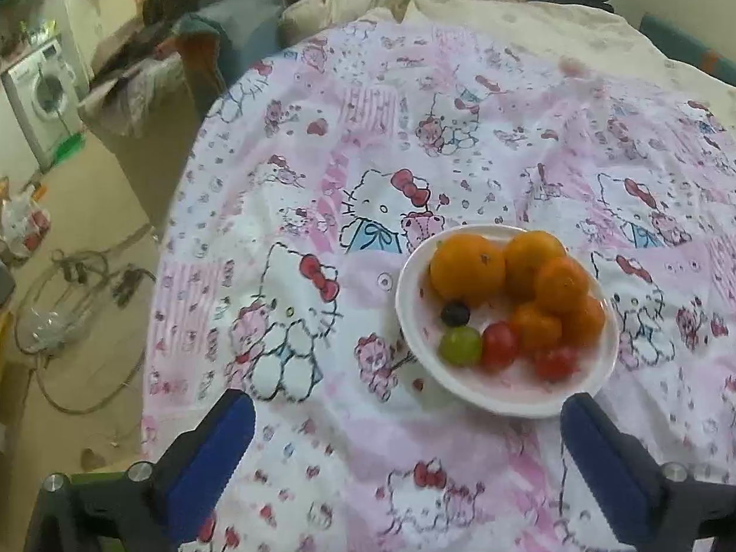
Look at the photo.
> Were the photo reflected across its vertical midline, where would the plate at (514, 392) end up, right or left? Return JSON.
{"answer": "left"}
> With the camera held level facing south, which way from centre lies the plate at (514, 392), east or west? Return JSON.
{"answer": "west"}
